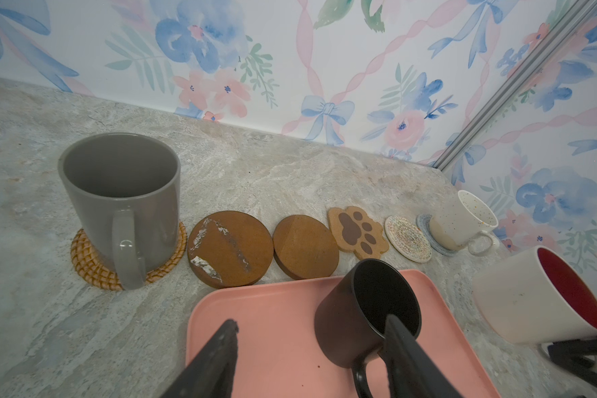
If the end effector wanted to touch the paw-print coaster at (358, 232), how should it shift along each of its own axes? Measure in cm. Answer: right 9.8 cm, down 14.9 cm, forward 28.6 cm
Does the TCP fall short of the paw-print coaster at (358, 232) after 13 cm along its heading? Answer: yes
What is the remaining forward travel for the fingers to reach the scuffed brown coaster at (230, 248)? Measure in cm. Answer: around 17.9 cm
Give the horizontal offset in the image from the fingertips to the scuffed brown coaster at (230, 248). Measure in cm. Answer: left 9.7 cm
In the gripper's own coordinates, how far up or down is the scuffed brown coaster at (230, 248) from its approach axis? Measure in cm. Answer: down 9.8 cm
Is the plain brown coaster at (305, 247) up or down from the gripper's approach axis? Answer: down
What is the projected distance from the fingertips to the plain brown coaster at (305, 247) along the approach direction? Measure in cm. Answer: around 21.7 cm
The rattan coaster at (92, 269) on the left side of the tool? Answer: yes
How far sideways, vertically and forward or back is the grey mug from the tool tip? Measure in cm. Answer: left 13.9 cm, up 0.9 cm, forward 9.3 cm
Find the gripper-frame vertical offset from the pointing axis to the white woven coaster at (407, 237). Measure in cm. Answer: down 18.3 cm
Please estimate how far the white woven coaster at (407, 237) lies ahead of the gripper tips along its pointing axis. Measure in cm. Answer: around 31.8 cm
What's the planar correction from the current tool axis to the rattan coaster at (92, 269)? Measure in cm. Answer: left 21.7 cm, down 7.5 cm
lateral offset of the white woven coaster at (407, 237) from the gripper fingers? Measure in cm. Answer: right 20.9 cm
